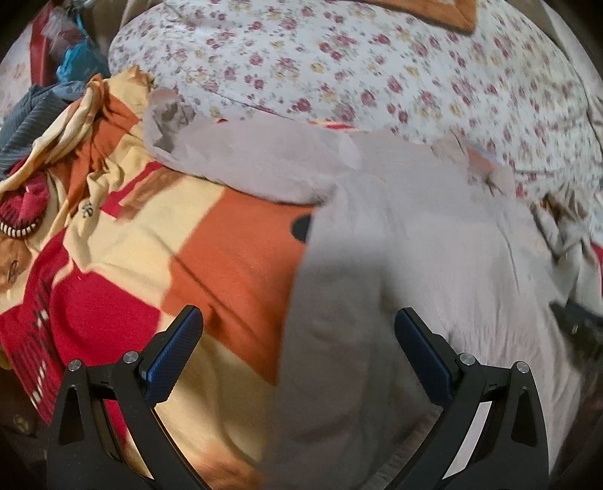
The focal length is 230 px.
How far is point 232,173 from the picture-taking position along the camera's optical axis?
0.671 ft

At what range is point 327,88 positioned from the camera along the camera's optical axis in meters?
0.33

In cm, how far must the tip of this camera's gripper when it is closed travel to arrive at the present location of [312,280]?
1.8

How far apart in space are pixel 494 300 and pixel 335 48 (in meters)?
0.45

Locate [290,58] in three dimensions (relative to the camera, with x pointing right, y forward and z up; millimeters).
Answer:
(-14, 322, 346)

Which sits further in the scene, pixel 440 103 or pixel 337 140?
pixel 440 103

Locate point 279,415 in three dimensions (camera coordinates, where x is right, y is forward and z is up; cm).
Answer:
(-0.9, 8.8, -7.9)

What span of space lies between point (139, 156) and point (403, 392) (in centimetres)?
42.0

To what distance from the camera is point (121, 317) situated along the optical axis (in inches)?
4.60

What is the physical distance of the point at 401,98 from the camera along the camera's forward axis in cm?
31.1

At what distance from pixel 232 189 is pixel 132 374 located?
185 mm

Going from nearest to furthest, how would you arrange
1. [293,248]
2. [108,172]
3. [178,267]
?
[178,267] → [293,248] → [108,172]

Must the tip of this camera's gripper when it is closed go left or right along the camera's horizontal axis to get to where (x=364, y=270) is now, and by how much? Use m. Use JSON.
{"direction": "right", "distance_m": 0.038}

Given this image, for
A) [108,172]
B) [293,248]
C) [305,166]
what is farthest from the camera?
[108,172]

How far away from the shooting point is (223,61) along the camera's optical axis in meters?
0.33

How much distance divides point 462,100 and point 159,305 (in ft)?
1.74

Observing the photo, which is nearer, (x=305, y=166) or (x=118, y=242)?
(x=118, y=242)

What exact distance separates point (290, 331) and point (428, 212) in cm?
14.7

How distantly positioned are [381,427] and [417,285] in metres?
0.09

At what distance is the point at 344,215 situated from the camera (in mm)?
164

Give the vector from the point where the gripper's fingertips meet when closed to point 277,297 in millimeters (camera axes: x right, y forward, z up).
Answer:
(-12, 8, 4)

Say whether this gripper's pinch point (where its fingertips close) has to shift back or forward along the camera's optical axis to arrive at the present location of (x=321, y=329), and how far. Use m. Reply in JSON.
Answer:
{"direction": "back", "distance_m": 0.020}

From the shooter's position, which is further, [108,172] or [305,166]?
[108,172]

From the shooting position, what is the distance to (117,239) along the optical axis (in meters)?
0.15

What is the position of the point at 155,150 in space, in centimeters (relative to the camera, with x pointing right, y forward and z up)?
(-17.6, 22.9, 12.0)

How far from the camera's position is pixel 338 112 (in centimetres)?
34.3

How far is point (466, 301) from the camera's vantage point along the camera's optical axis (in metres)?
0.12
